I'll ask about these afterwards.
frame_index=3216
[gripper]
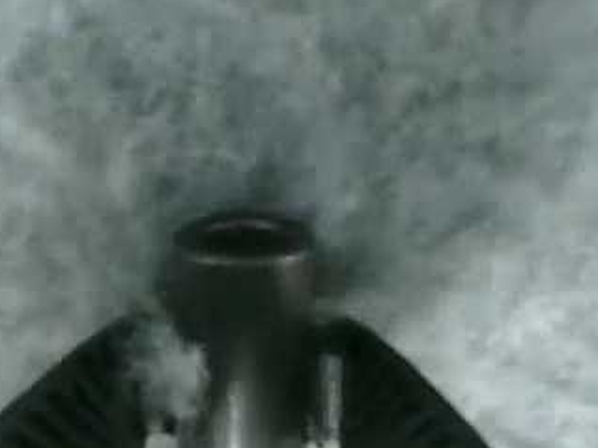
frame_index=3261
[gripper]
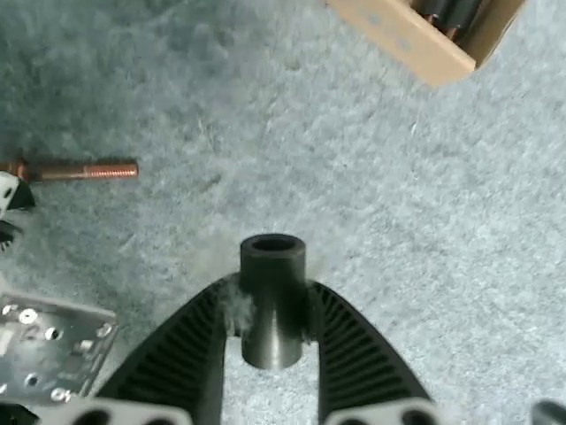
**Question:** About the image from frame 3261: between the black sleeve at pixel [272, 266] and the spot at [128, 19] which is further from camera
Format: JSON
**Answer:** {"estimate": "spot at [128, 19]"}

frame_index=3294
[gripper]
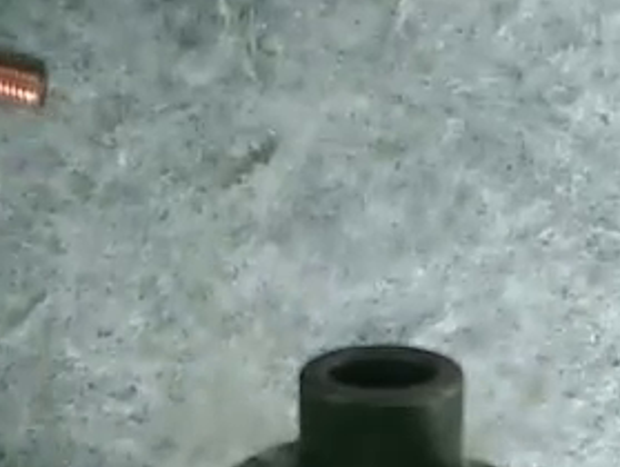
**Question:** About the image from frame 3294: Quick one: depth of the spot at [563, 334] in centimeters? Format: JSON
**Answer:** {"estimate_cm": 25.6}

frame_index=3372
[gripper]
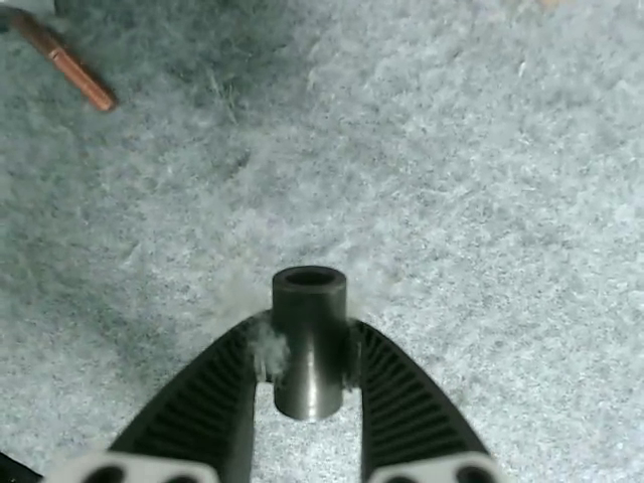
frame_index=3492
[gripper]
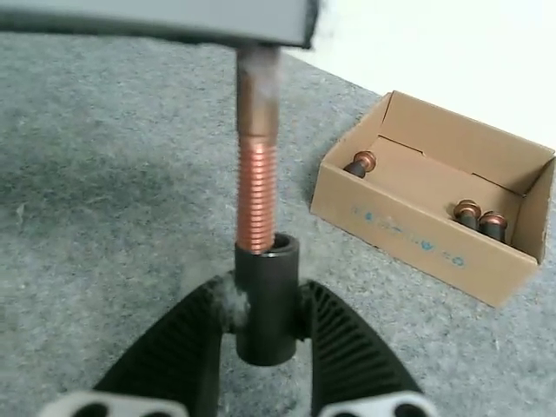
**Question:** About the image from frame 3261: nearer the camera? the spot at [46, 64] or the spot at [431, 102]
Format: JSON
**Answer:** {"estimate": "spot at [46, 64]"}

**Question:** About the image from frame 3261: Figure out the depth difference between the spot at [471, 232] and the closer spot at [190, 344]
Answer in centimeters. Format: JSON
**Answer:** {"estimate_cm": 19.6}

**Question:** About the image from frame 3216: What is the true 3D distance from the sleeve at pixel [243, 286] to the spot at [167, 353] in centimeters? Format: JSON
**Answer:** {"estimate_cm": 1.4}

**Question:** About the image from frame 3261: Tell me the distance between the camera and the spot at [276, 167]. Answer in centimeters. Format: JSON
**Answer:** {"estimate_cm": 26.5}

